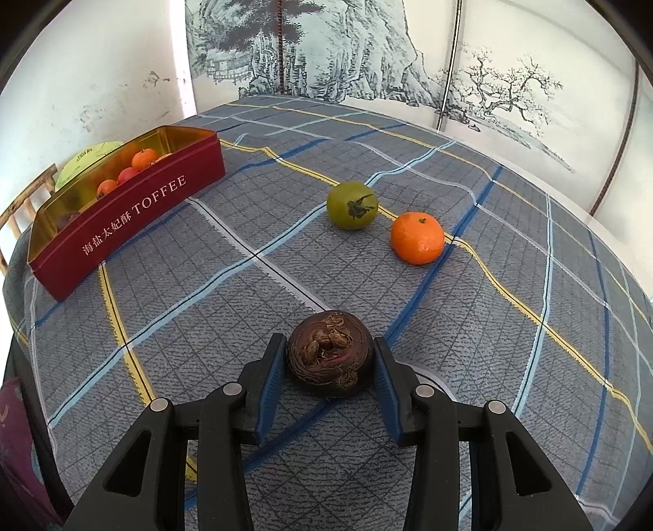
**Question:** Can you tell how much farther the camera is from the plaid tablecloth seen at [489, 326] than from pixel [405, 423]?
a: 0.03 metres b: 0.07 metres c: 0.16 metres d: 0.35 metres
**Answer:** b: 0.07 metres

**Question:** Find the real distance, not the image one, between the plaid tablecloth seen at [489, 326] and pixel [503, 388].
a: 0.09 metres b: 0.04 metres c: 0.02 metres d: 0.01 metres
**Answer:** b: 0.04 metres

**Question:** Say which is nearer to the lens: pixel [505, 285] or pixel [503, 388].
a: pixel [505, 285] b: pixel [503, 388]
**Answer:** b: pixel [503, 388]

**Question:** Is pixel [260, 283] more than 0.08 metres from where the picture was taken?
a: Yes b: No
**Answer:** a: Yes

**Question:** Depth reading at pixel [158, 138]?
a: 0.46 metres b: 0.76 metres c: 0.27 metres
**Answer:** c: 0.27 metres

